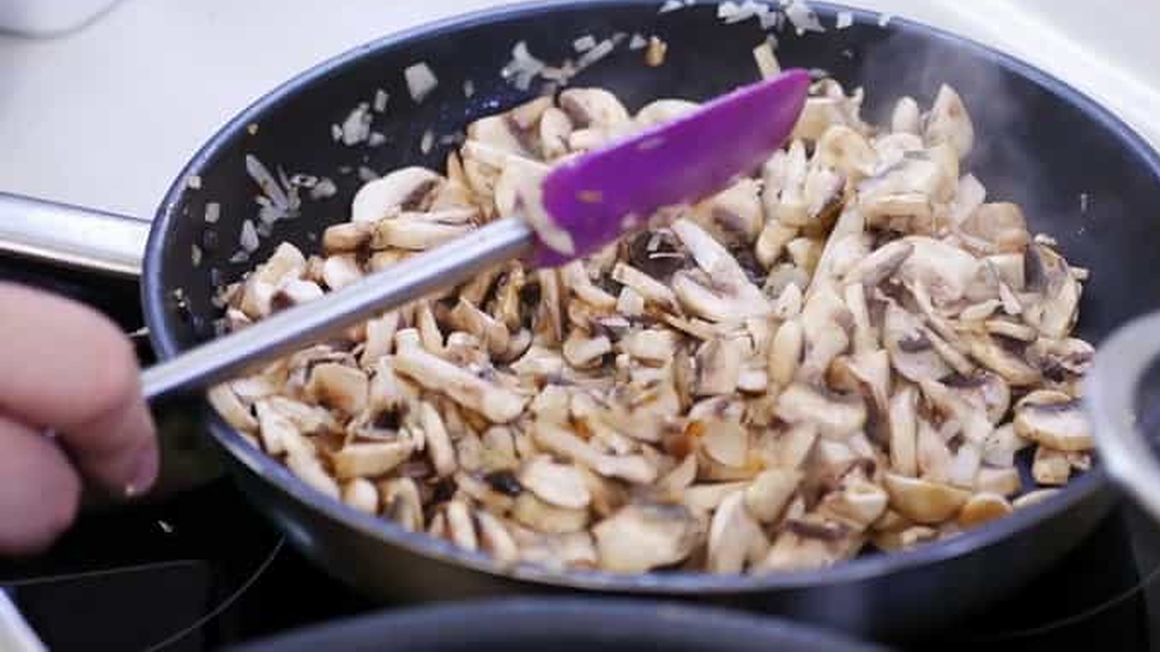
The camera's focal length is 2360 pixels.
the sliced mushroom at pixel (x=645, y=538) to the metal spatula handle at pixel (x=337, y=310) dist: 9 centimeters
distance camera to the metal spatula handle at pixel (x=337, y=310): 57 centimeters
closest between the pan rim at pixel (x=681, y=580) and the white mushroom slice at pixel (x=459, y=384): the pan rim
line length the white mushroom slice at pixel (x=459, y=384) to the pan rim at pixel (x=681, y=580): 13 centimeters
